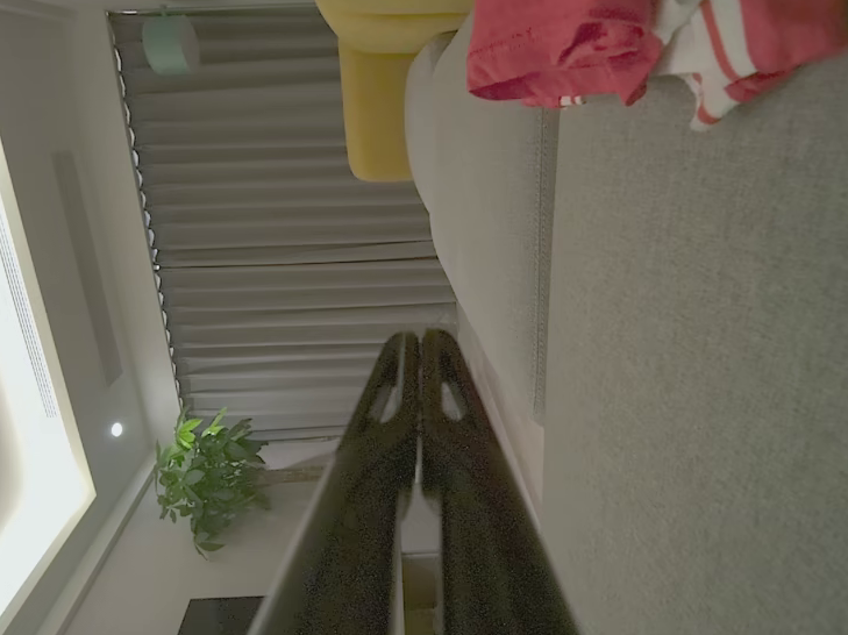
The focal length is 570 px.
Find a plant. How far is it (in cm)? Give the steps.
Location: (209, 464)
Edge pixels: (205, 428), (217, 549)
Span in the image = sqrt((217 - 205)^2 + (549 - 428)^2) = 122 px
Real span ≈ 70.6 cm
Distance = focal length * real span / span in the image = 570 * 70.6 / 122 = 329.9 cm
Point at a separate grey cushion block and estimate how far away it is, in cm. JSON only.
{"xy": [484, 142], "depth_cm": 69.2}
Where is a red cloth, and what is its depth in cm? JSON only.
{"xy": [567, 43], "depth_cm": 19.9}
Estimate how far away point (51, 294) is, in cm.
307.1
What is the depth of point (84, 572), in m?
3.062
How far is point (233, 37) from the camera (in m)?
3.294
